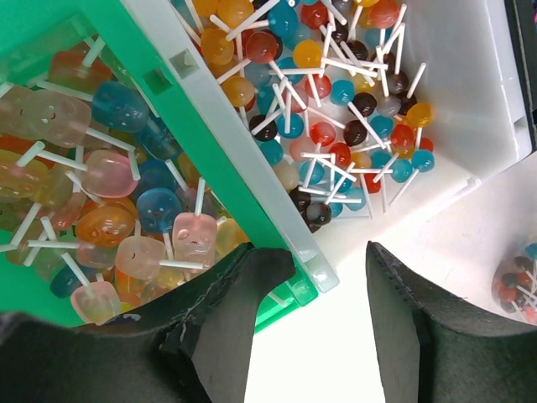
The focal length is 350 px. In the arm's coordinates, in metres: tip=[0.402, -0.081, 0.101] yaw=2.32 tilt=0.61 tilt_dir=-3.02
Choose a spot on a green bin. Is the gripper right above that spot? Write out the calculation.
Green bin: pixel (199, 159)
Where the gripper would land: (315, 264)
Offset right in the picture ≈ -0.041 m
Offset up in the picture ≈ 0.048 m
Picture right, in the arm's axes = (cos(yaw), sin(yaw)) = (cos(2.32), sin(2.32)) = (-0.681, 0.732)
Picture up, in the arm's axes = (-sin(yaw), cos(yaw)) = (-0.732, -0.681)
Move = offset right · picture right + offset up · picture up = -0.041 · (-0.681, 0.732) + 0.048 · (-0.732, -0.681) = (-0.007, -0.063) m
Target = tip + move = (0.402, -0.081) + (-0.007, -0.063) = (0.395, -0.144) m
Length of the move = √((-0.007)² + (-0.063)²) = 0.063 m
Lined up (within 0.02 m)? 0.063 ≥ 0.02, so no
